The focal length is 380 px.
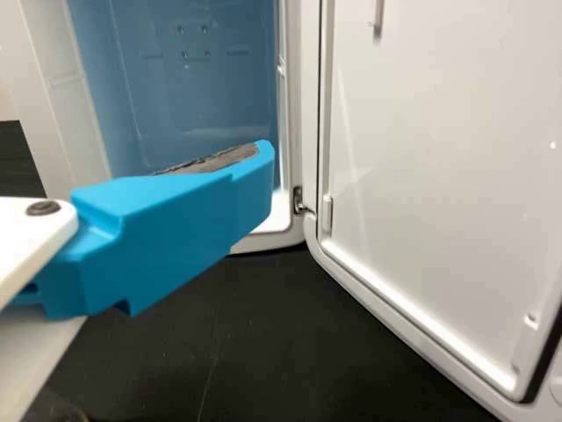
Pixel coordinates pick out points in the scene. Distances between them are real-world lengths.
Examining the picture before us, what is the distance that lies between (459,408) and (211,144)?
419mm

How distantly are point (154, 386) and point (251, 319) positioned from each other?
0.089 metres

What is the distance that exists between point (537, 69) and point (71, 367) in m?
0.360

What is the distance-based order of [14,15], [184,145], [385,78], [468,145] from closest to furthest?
[468,145] → [385,78] → [14,15] → [184,145]

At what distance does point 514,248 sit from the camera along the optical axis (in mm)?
196

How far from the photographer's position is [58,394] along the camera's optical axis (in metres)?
0.286

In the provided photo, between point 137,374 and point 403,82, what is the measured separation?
0.277 m

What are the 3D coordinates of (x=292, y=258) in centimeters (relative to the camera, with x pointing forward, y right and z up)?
(40.0, 1.6, -4.9)

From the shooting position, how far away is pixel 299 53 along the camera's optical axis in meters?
0.317

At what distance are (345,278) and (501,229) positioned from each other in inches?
6.03

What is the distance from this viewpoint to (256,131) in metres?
0.534

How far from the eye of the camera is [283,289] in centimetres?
35.8

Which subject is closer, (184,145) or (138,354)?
(138,354)

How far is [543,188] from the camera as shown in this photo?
0.174m

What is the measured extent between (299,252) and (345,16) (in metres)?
0.232

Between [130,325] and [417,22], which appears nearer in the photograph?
[417,22]

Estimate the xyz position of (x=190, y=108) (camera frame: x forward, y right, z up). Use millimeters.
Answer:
(503, -114, 136)

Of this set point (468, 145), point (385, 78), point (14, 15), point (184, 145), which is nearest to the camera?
point (468, 145)

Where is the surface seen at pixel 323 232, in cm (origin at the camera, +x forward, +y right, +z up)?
(36.3, 4.4, -2.0)

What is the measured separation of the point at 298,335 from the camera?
0.998 ft

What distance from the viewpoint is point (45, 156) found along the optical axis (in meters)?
0.350

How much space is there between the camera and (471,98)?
192 mm

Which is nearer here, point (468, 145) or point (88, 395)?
point (468, 145)
